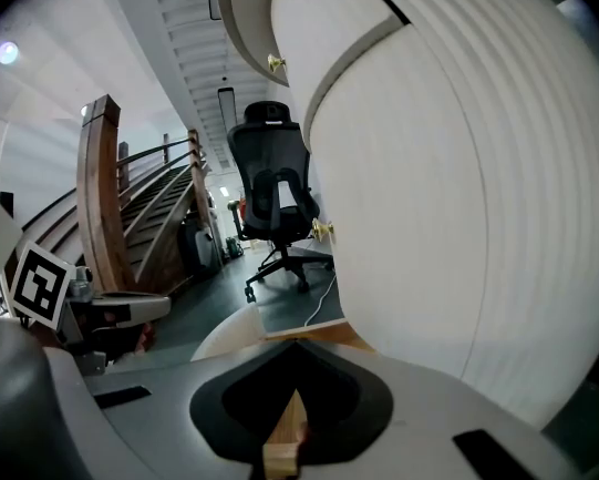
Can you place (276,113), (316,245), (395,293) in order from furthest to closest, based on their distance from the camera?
1. (316,245)
2. (276,113)
3. (395,293)

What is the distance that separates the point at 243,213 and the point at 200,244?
4.029ft

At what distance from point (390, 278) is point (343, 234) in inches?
2.42

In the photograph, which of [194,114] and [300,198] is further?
[194,114]

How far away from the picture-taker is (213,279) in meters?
1.76

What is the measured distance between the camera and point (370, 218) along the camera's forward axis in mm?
108

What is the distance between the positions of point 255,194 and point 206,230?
1.52m

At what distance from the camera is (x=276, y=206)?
94.5 centimetres

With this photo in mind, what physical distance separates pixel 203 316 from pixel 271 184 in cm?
87.8

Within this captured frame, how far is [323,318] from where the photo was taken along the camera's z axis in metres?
0.62

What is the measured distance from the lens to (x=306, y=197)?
1.07m

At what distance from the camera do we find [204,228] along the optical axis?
206.8cm

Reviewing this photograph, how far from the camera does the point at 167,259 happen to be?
127.4 centimetres

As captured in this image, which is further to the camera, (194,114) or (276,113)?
(194,114)

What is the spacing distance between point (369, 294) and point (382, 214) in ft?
0.21

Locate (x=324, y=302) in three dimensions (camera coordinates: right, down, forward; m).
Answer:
(0.121, 0.294, 0.754)

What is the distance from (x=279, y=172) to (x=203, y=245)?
1544 millimetres

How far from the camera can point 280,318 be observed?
2.282 ft

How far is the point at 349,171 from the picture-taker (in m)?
0.12

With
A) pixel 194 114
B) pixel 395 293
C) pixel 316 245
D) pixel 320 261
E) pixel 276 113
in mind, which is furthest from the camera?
pixel 194 114

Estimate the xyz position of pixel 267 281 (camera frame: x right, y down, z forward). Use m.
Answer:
(-0.263, 0.332, 1.321)

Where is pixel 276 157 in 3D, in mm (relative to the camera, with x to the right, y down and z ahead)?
(-145, -514, 995)

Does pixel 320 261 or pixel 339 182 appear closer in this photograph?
pixel 339 182
